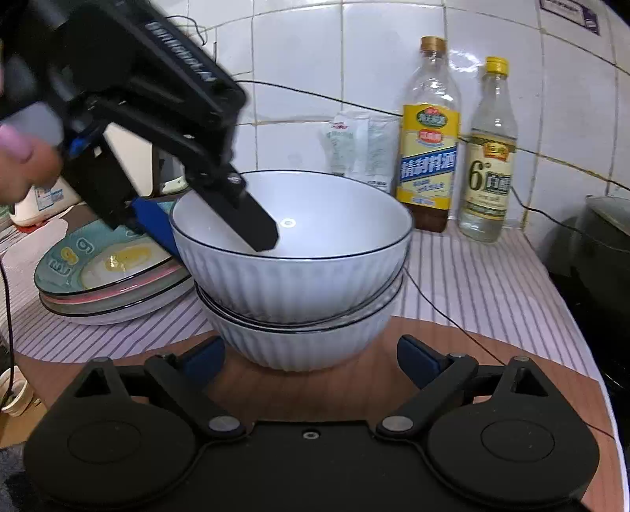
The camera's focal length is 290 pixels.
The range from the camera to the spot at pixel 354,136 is 38.5 centimeters.
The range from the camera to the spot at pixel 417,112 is 30.2 centimeters.
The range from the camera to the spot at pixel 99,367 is 7.1 centimeters.
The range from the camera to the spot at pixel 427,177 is 33.4 centimeters.
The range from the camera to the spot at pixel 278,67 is 38.5 centimeters.
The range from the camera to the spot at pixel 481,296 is 23.5 centimeters.
